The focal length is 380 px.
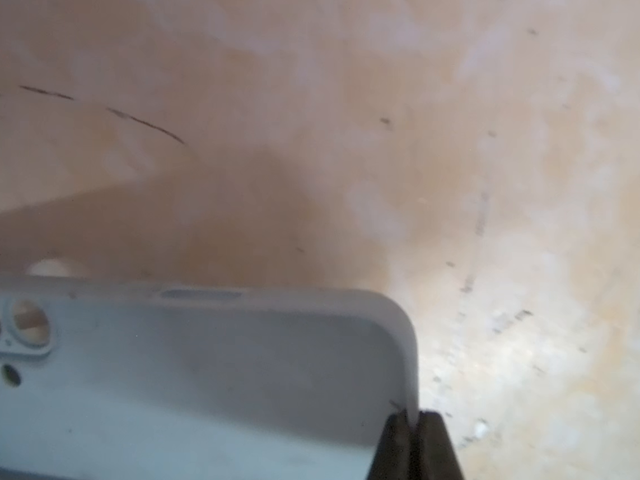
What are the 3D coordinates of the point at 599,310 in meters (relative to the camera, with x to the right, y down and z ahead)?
(0.110, 0.027, 0.130)

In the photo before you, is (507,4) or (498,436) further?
(498,436)

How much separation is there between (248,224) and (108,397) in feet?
0.186

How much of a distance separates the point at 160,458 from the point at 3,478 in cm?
5.0

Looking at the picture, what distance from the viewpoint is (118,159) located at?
0.445 ft

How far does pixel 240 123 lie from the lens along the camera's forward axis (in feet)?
0.424

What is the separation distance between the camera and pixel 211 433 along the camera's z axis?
116 mm

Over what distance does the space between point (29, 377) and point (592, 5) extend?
20.0 cm

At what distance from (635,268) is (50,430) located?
19.8cm

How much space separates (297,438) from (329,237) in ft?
0.188

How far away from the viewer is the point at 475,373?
14.1 centimetres

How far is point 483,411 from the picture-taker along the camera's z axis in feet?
0.471

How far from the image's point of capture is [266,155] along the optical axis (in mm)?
131

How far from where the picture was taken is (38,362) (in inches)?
4.88

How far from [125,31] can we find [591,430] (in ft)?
0.709

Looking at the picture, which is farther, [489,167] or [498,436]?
[498,436]

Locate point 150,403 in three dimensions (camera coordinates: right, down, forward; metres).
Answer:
(-0.043, 0.041, 0.118)

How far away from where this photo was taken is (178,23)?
12.5cm

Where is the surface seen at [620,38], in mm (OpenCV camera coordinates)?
(104, -66, 109)

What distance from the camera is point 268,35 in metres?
0.122

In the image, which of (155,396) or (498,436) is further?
(498,436)
